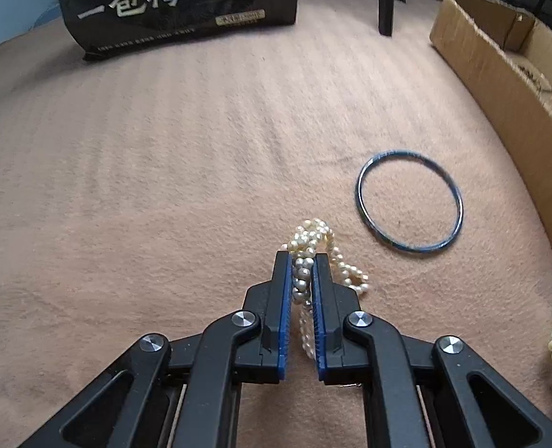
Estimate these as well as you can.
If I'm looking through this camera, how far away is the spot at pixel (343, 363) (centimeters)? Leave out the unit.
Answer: 7.2
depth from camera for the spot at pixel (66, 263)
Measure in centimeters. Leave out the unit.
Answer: 14.9
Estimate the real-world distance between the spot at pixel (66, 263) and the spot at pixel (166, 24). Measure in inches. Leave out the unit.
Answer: 8.7
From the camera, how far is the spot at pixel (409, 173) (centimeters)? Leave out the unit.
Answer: 17.0
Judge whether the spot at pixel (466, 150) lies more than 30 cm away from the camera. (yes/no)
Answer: no
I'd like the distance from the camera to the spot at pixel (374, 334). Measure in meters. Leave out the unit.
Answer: 0.076
